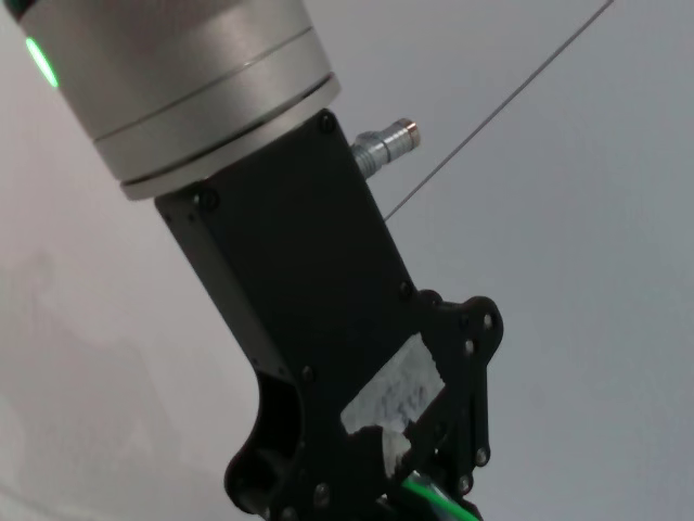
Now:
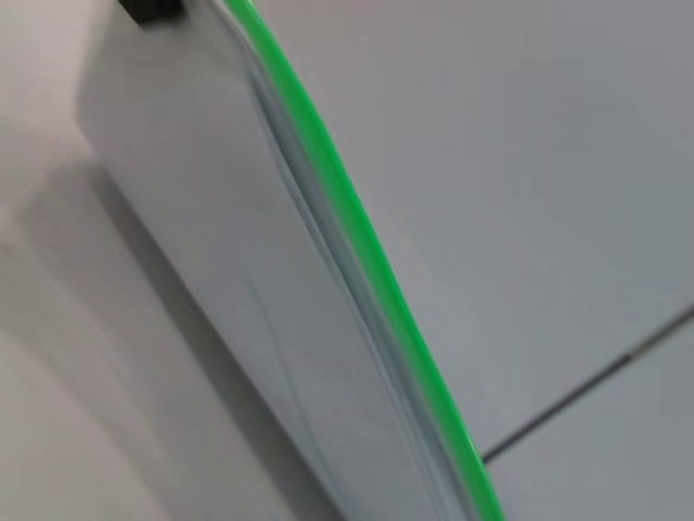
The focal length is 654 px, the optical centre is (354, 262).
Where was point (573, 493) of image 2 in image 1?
out of view
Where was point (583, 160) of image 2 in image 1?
out of view
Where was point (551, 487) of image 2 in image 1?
out of view
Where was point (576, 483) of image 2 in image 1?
out of view
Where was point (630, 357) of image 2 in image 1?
out of view
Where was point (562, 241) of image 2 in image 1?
out of view
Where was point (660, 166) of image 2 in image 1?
out of view
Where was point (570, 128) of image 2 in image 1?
out of view
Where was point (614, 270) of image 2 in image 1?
out of view
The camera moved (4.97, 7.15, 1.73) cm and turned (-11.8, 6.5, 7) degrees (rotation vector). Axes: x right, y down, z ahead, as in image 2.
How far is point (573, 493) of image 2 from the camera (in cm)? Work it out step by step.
Match in image 1: out of view, so can't triangulate
Estimated depth: about 37.4 cm
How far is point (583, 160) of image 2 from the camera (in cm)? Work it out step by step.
Match in image 1: out of view, so can't triangulate
Estimated depth: about 35.8 cm
